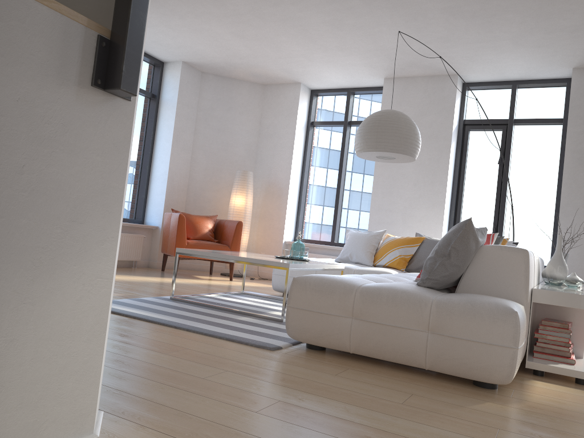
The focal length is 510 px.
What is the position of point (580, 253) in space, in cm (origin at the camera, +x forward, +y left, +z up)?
(574, -328, -39)

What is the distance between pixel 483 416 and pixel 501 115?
5522mm

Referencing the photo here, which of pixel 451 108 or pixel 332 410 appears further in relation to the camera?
pixel 451 108

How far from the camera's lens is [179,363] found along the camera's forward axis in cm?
232

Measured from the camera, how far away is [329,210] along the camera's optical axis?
305 inches

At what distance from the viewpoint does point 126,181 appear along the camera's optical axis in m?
1.29

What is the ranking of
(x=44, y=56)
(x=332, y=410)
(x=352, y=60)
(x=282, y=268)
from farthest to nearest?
1. (x=352, y=60)
2. (x=282, y=268)
3. (x=332, y=410)
4. (x=44, y=56)

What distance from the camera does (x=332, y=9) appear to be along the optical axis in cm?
517

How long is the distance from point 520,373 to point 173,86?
6.03m

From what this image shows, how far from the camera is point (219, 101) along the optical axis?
775 cm

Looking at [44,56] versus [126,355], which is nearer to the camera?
[44,56]

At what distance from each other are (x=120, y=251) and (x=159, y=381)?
16.0 ft

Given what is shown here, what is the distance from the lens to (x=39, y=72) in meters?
1.03

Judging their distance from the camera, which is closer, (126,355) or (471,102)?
(126,355)

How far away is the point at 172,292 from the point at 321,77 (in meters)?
4.30

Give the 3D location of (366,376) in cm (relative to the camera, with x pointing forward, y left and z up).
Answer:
(247, -37, -77)

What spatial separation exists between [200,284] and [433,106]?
3778mm

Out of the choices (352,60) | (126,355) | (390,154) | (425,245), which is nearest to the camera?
(126,355)

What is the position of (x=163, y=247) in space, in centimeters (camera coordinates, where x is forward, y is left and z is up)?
(667, 169, -38)

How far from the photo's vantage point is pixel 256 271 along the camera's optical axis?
7702mm

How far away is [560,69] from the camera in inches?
237

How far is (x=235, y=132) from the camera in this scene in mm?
7818

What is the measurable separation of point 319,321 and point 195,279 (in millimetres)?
3743
